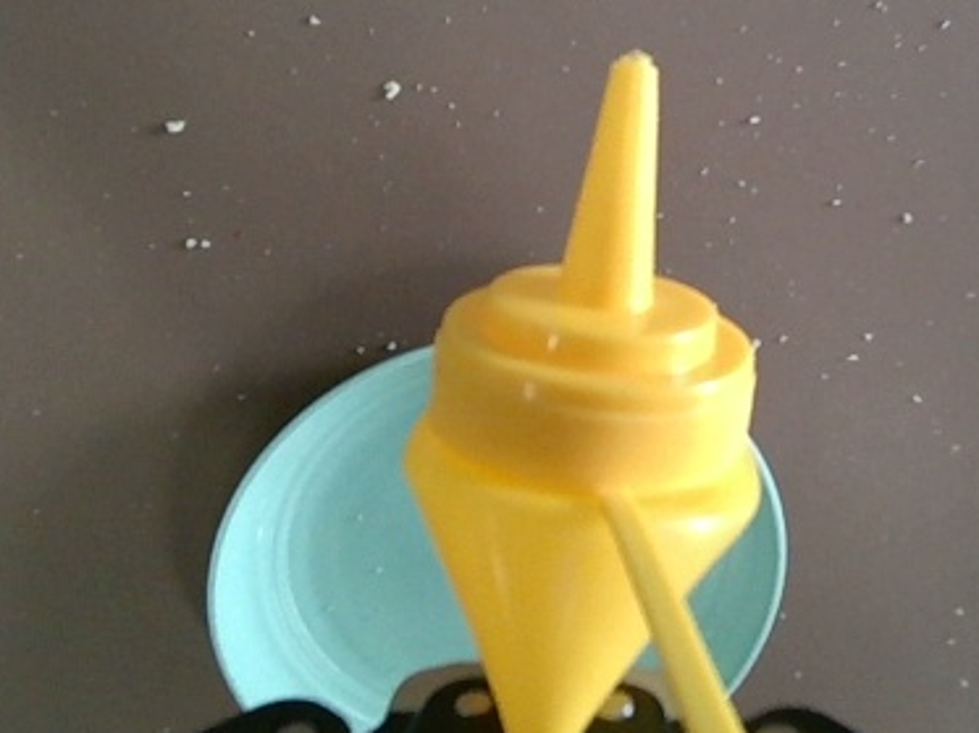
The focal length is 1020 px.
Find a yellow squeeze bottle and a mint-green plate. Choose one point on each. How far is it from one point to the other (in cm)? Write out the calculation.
Yellow squeeze bottle: at (578, 450), depth ≈ 10.6 cm
Mint-green plate: at (334, 602), depth ≈ 36.2 cm
Offset across the image ≈ 14.6 cm
Depth offset = 36.2 − 10.6 = 25.6 cm
Total distance = √(offset across the image² + depth offset²) = √(14.6² + 25.6²) = 29.5 cm
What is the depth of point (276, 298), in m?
0.325
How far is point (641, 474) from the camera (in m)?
0.107
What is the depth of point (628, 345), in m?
0.107
